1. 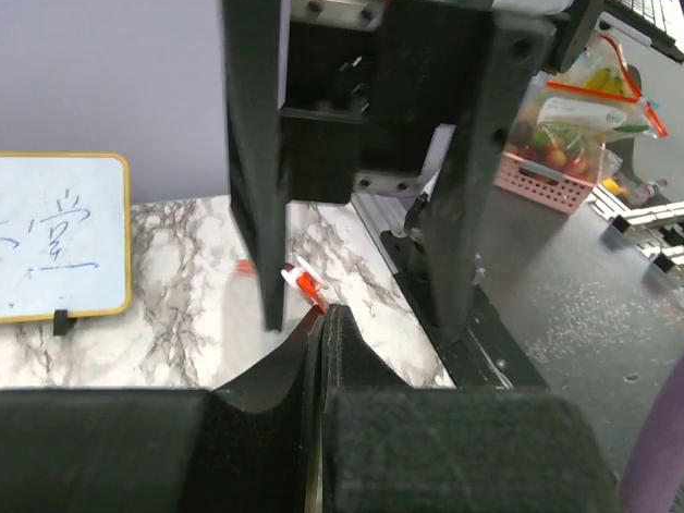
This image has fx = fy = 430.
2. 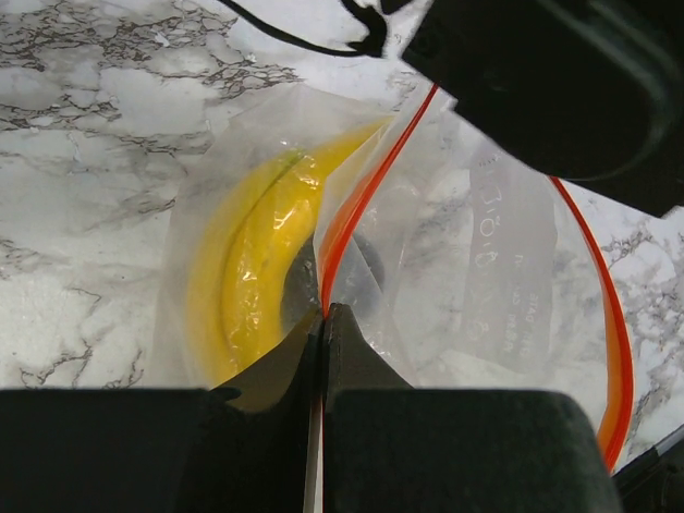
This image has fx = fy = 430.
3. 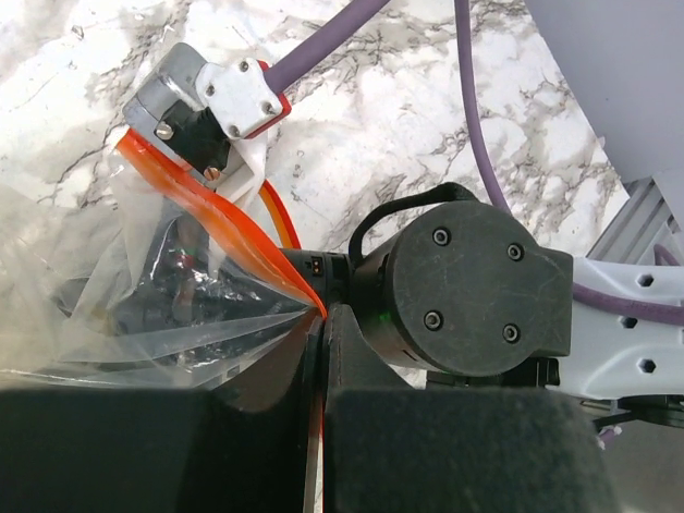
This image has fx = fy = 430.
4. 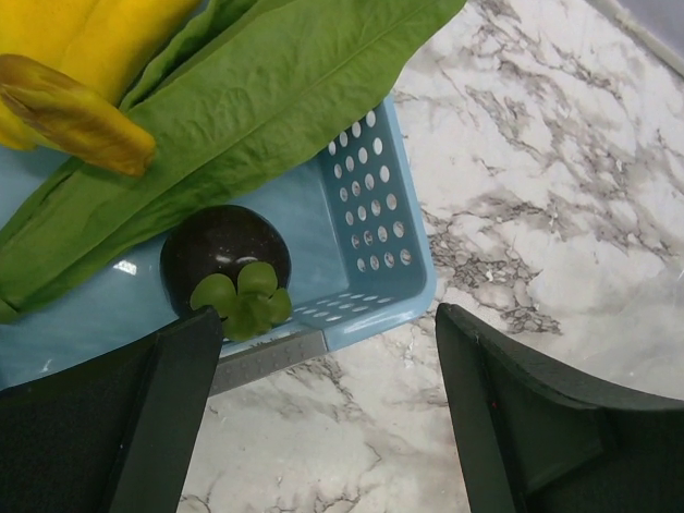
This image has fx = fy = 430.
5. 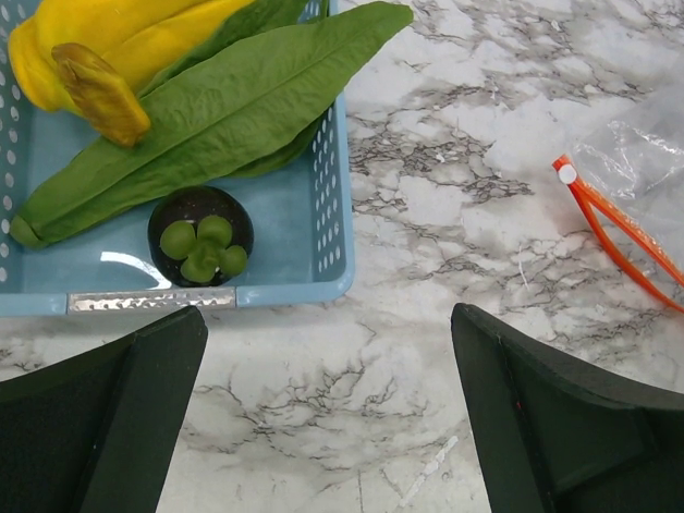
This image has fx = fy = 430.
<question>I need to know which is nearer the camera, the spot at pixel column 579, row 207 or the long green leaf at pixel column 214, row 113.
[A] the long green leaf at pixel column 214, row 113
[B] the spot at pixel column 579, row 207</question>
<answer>A</answer>
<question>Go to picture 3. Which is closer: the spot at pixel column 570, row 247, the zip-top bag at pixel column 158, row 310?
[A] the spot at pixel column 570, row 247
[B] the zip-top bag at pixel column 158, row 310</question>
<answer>B</answer>
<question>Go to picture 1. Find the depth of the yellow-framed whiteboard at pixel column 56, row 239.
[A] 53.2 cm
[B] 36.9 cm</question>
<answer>A</answer>
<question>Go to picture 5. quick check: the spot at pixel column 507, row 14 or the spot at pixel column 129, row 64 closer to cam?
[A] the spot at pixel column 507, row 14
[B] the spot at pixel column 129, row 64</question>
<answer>B</answer>
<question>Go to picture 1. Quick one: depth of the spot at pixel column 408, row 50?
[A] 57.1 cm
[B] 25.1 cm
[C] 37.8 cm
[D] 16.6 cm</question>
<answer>D</answer>
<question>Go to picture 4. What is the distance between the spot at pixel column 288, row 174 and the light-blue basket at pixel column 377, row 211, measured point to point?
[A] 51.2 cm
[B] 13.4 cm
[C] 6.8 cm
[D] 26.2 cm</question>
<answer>C</answer>
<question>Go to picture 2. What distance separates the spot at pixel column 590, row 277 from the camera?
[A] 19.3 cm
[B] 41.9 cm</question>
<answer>B</answer>
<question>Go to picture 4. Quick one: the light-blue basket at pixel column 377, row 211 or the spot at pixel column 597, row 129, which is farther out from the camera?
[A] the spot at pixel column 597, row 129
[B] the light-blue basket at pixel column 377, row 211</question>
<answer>A</answer>
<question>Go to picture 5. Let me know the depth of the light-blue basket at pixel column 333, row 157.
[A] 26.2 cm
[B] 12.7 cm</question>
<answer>A</answer>
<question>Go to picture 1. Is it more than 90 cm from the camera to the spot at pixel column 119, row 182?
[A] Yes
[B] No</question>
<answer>B</answer>
